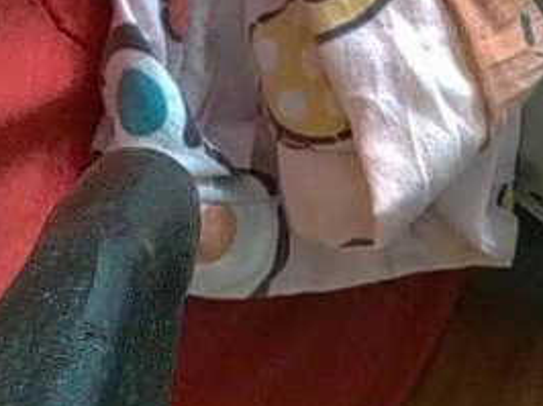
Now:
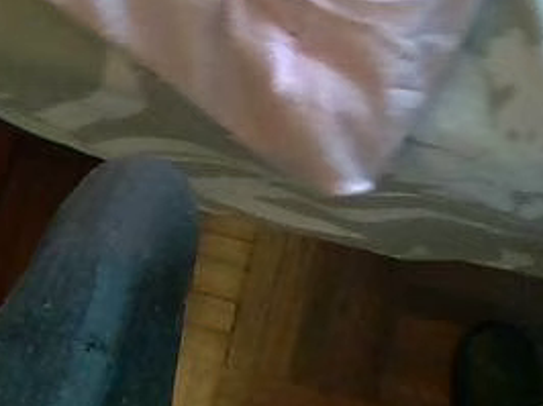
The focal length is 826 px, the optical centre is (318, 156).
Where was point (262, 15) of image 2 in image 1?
out of view
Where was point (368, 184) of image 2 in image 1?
out of view
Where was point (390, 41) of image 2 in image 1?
out of view
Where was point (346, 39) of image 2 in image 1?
out of view
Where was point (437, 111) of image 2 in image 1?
out of view
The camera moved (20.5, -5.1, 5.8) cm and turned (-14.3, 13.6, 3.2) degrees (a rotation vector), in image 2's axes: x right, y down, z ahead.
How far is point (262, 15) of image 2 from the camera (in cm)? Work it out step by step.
In image 1: out of view, so can't triangulate
Estimated depth ≈ 24.4 cm
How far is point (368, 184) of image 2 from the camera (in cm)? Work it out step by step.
In image 1: out of view, so can't triangulate
Estimated depth ≈ 26.2 cm
